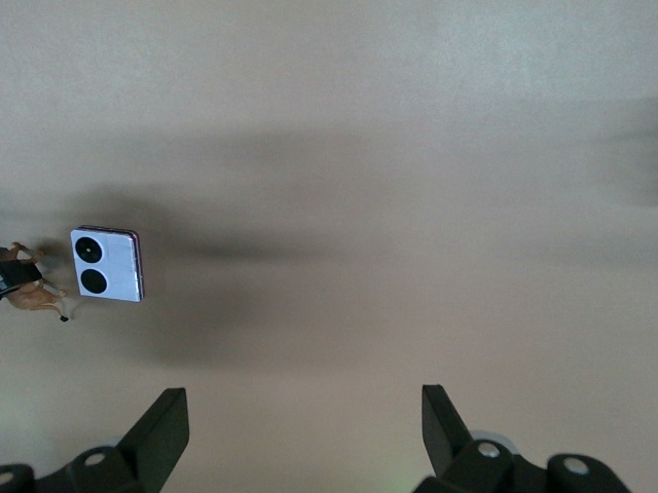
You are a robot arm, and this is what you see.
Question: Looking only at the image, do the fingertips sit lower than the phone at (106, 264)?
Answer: Yes.

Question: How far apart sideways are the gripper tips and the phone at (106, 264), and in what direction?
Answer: Left by 24.5 cm.

